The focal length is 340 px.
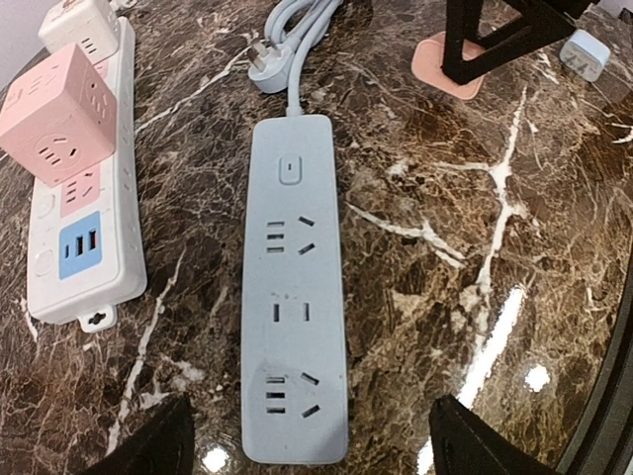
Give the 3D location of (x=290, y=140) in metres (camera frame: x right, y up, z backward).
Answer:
(-0.009, 0.052, -0.174)

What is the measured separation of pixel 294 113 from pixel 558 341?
20.1cm

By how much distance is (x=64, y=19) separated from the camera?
18.1 centimetres

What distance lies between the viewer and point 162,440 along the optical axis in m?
0.069

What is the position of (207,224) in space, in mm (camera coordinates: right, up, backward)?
(-59, 9, -193)

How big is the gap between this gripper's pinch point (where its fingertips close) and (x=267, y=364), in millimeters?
45

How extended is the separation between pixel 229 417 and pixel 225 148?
0.527 ft

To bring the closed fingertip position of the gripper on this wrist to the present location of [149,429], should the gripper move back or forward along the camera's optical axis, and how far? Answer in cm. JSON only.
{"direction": "back", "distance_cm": 2.3}

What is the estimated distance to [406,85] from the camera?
22.1 centimetres

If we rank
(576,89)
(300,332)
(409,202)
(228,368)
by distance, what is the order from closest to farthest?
(300,332) → (228,368) → (409,202) → (576,89)

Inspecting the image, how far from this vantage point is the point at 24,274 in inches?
7.67

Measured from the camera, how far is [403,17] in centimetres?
25.7

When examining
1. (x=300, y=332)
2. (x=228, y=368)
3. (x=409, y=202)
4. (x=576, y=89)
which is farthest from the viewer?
(x=576, y=89)

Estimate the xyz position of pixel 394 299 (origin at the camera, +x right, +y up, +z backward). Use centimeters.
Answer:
(4.3, -3.0, -16.5)

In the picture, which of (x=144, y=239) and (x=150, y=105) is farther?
(x=150, y=105)

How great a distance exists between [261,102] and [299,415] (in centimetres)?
19.8

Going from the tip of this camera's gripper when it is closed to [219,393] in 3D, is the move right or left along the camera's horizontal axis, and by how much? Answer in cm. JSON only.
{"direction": "left", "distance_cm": 4.7}

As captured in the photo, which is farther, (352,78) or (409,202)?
(352,78)

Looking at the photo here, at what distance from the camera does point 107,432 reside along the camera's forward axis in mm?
149

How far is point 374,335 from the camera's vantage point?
0.523 feet

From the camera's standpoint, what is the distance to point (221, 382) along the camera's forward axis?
0.157 meters

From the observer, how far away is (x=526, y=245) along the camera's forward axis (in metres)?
0.167

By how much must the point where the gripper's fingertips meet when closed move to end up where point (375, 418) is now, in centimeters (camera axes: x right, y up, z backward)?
(2.9, -3.1, -5.1)

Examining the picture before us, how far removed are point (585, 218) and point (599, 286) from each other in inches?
1.79

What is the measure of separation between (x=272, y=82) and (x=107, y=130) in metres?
0.113

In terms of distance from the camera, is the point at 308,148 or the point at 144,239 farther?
the point at 144,239

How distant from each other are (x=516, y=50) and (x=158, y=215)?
221 mm
